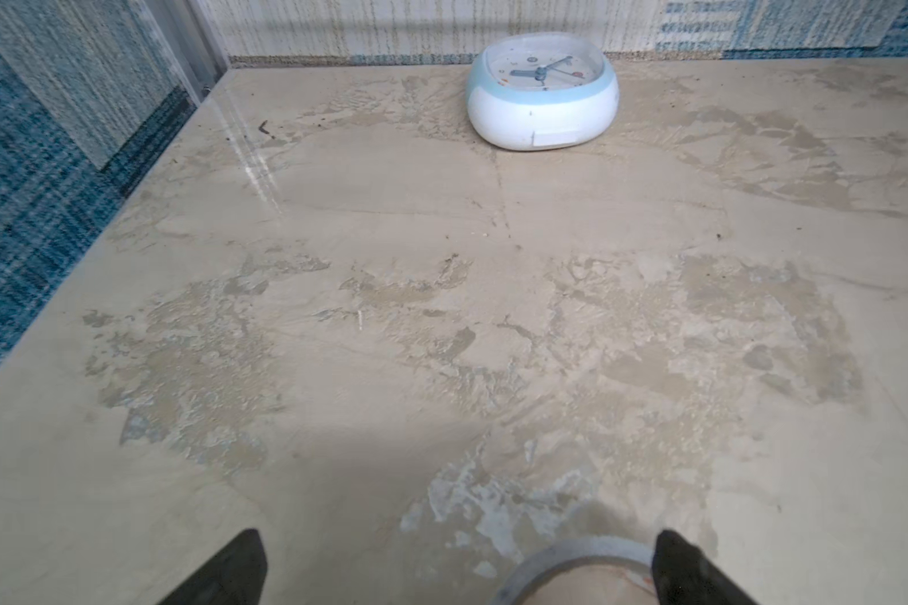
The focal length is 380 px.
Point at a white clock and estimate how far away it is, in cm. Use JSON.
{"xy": [542, 82], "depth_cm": 26.5}
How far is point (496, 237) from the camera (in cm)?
23.1
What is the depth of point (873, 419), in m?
0.16
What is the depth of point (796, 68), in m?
0.32
